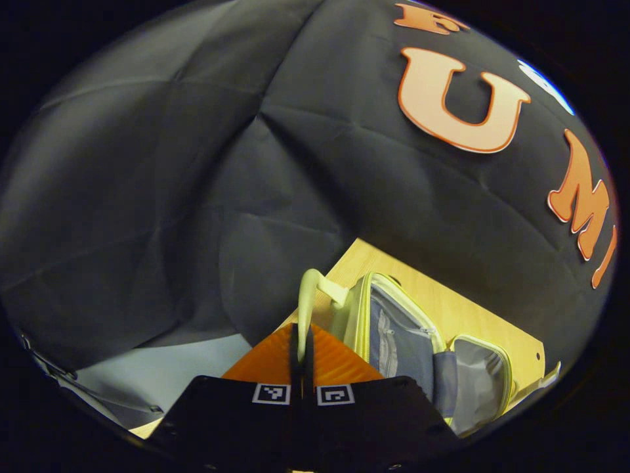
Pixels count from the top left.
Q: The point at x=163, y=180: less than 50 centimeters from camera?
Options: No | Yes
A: Yes
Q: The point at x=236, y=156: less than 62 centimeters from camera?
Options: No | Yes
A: Yes
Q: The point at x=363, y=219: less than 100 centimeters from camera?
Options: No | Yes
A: Yes
